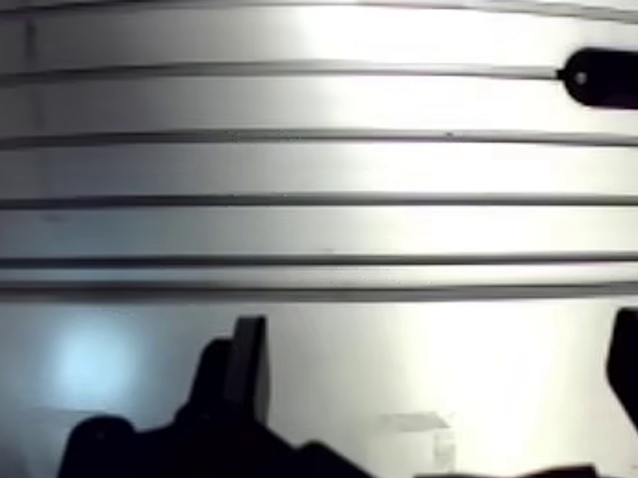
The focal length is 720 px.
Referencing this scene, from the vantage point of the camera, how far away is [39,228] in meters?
0.539

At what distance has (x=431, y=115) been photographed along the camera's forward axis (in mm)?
519

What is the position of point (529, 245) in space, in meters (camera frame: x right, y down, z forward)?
(0.170, 0.005, 0.558)

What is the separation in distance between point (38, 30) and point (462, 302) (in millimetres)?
393

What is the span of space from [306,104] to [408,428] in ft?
0.958

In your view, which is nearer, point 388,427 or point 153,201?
point 153,201

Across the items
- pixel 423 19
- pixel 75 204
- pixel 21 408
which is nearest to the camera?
pixel 423 19

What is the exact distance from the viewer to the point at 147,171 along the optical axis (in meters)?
0.527

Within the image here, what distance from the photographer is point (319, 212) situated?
0.543 m

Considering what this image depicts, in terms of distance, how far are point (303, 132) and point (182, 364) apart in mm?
210

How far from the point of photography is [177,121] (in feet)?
1.688

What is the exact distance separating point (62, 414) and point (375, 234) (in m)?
0.313

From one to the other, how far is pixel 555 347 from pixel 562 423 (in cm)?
8.3

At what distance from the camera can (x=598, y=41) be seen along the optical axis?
19.76 inches

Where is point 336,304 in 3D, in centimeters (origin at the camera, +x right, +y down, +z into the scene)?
(1.4, 5.2, 56.0)

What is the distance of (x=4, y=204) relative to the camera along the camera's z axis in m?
0.533

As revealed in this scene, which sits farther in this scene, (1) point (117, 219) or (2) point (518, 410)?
(2) point (518, 410)

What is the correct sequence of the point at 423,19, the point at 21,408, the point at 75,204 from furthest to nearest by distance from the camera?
the point at 21,408 > the point at 75,204 > the point at 423,19

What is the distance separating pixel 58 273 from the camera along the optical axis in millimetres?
552

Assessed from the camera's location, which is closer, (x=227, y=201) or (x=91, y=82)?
(x=91, y=82)

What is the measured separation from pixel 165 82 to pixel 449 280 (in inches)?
10.62

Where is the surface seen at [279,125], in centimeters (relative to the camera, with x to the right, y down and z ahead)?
(-2.9, -8.4, 51.9)

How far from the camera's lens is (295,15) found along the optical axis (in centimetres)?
49.1
